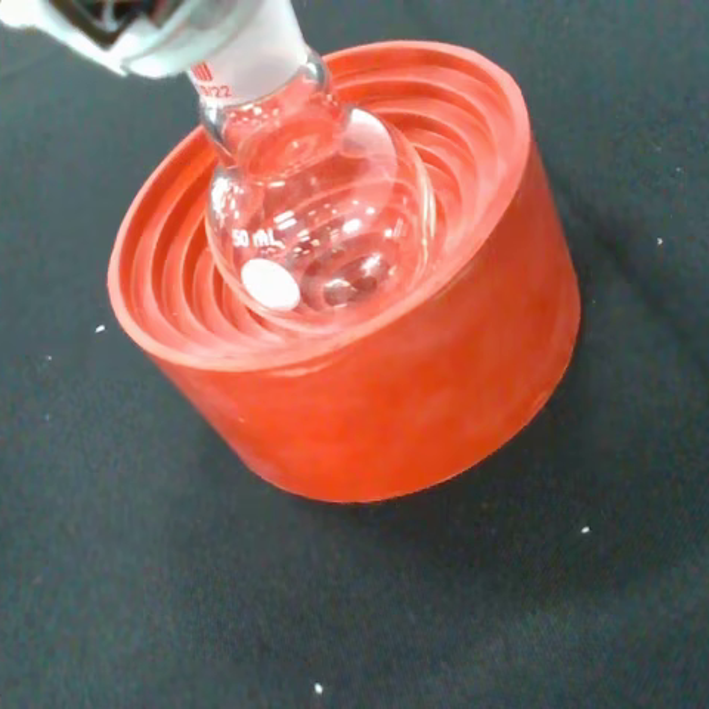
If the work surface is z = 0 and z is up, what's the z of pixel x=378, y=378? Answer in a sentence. Pixel x=378, y=378 is 3.8 cm above the work surface.
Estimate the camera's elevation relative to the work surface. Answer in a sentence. The lens's height over the work surface is 16.0 cm.
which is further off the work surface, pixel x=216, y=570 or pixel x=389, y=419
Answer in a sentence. Of pixel x=216, y=570 and pixel x=389, y=419, pixel x=389, y=419 is higher.
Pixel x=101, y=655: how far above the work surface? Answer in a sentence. Relative to the work surface, the height of pixel x=101, y=655 is 0.0 cm.
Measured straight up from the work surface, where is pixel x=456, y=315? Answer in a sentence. Measured up from the work surface, pixel x=456, y=315 is at 4.1 cm.
